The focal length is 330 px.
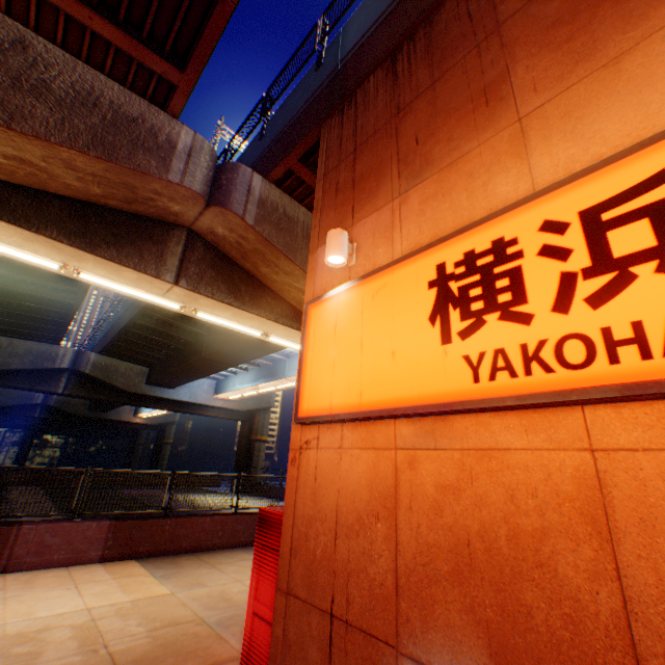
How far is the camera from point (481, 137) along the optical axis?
349 centimetres

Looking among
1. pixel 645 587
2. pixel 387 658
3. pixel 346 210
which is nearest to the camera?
pixel 645 587

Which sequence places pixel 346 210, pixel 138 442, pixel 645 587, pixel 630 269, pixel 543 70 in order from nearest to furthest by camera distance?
pixel 645 587 → pixel 630 269 → pixel 543 70 → pixel 346 210 → pixel 138 442

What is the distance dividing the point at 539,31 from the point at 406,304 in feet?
10.0

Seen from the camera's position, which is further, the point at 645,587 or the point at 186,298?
the point at 186,298

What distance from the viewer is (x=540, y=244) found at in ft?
8.23

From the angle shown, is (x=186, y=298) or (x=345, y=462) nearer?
(x=345, y=462)

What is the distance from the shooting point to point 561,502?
2.12 meters

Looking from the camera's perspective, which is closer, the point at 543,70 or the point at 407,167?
the point at 543,70

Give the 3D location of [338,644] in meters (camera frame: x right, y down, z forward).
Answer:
(0.05, 2.81, 2.99)

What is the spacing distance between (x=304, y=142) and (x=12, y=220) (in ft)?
18.5

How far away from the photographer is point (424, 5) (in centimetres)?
522

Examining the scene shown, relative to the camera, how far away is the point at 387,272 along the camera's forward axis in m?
3.67

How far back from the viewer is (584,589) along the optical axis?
1.93 m

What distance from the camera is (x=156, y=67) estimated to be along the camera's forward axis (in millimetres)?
6020

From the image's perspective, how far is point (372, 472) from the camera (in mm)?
3266

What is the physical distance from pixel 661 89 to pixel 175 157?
7.18 meters

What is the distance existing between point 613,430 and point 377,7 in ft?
26.6

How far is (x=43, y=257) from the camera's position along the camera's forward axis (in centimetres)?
668

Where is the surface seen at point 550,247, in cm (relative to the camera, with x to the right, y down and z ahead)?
(160, -62, 245)

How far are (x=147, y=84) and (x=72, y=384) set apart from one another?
2361cm

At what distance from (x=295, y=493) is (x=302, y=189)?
7.47 metres

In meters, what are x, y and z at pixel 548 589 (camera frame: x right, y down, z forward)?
(1.33, 1.58, 2.05)
